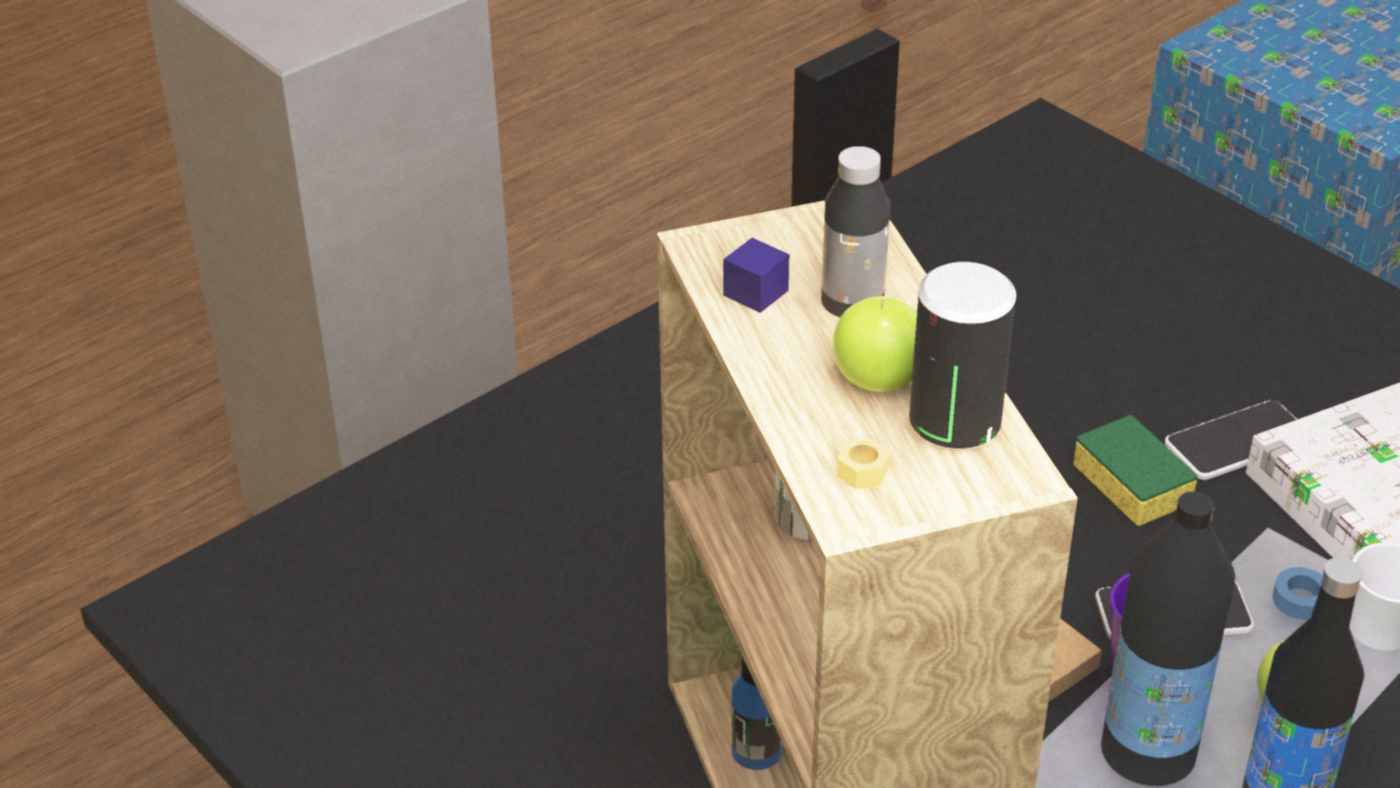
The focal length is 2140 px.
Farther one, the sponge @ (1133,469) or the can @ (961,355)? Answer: The sponge
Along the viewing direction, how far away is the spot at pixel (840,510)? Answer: 1.47 meters
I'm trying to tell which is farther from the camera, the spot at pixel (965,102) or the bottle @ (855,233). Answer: The spot at pixel (965,102)
